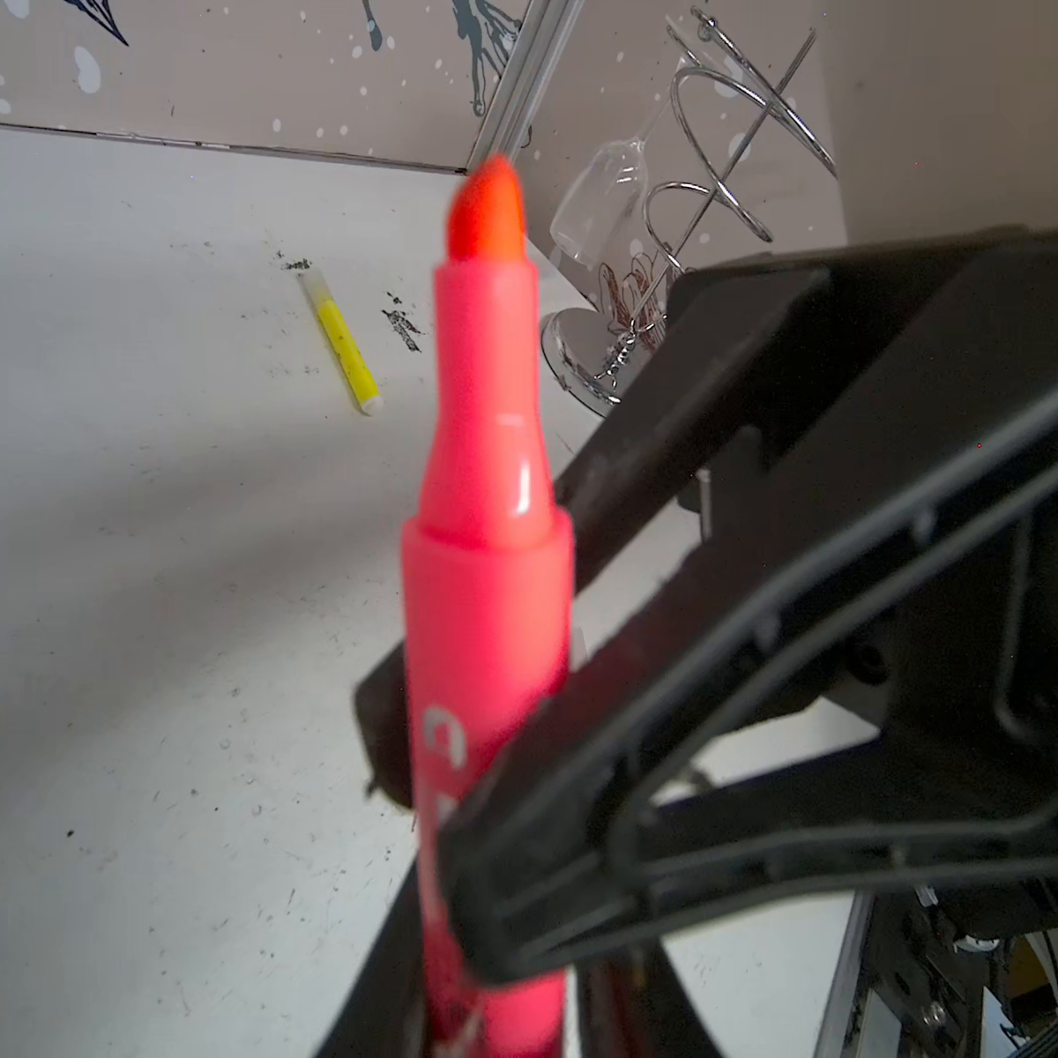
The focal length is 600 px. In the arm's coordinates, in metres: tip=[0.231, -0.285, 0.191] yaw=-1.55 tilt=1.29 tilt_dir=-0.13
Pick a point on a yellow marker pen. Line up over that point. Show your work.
Yellow marker pen: pixel (366, 391)
Going straight down, the gripper lands at: (279, 1014)
Gap right in the picture: about -0.031 m, ignoring height (the point only appears right of the landing spot because of the viewpoint)
Gap up in the picture: about 0.310 m
Picture right, in the arm's axes = (cos(yaw), sin(yaw)) = (cos(-1.55), sin(-1.55)) = (0.021, -1.000)
Picture up, in the arm's axes = (-sin(yaw), cos(yaw)) = (1.000, 0.021)
Move = gap right * picture right + gap up * picture up = -0.031 * (0.021, -1.000) + 0.310 * (1.000, 0.021) = (0.309, 0.038) m
Goal = tip + move = (0.231, -0.285) + (0.309, 0.038) = (0.540, -0.247) m
Length of the move = sqrt(0.309^2 + 0.038^2) = 0.311 m
Lined up to begin with (within 0.02 m)? 0.311 >= 0.02, so no
